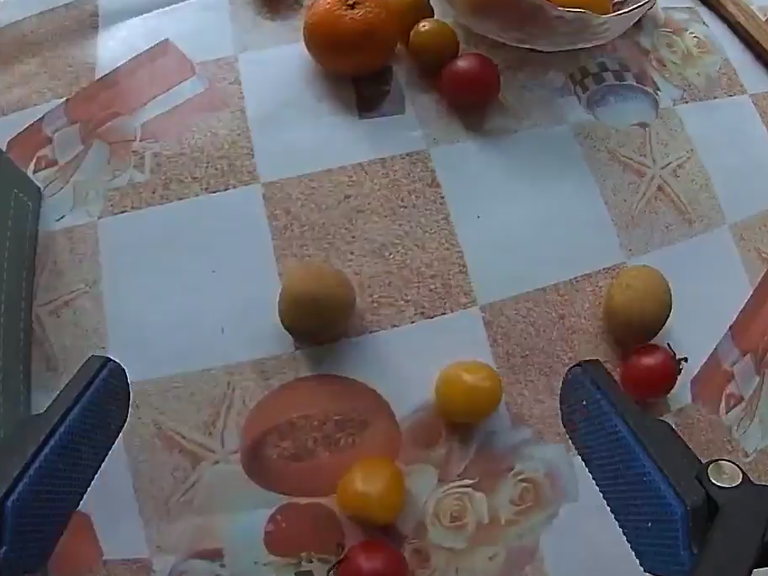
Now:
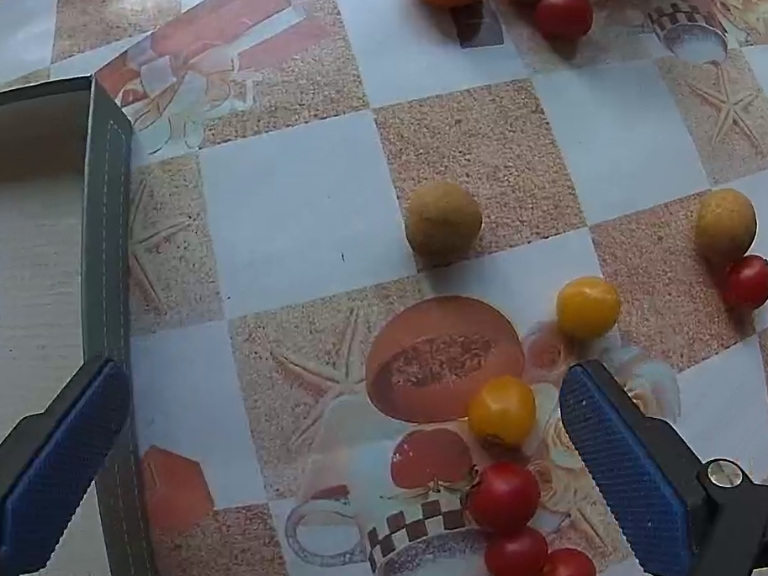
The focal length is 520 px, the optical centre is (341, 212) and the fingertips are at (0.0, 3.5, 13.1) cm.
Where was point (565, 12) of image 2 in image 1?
[469, 79]
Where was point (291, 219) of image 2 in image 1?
[176, 291]
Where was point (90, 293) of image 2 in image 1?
out of view
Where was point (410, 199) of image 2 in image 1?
[286, 278]
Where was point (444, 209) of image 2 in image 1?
[313, 291]
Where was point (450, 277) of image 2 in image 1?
[327, 355]
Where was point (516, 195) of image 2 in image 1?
[402, 273]
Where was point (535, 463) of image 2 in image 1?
[411, 542]
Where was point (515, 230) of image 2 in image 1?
[398, 310]
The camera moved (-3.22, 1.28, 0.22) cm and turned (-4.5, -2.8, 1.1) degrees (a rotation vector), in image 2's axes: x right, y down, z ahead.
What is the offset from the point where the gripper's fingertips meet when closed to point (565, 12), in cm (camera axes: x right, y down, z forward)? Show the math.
In image 1: (469, 79)
Lens distortion: too large to triangulate
Depth ≈ 18.4 cm
Right of the camera ≈ 9.0 cm
Down from the camera ≈ -8.0 cm
From the fingertips = (right, down, depth) - fingertips = (9.0, -8.0, 18.4) - (0.0, 3.5, 13.1) = (9.0, -11.5, 5.3) cm
Is that point where the fingertips would close? no
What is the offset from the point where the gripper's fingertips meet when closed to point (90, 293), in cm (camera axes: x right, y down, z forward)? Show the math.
In image 1: out of view, so can't triangulate
Depth ≈ 13.9 cm
Right of the camera ≈ -7.4 cm
Down from the camera ≈ 2.4 cm
From the fingertips = (right, down, depth) - fingertips = (-7.4, 2.4, 13.9) - (0.0, 3.5, 13.1) = (-7.4, -1.1, 0.8) cm
Is that point where the fingertips would close? no
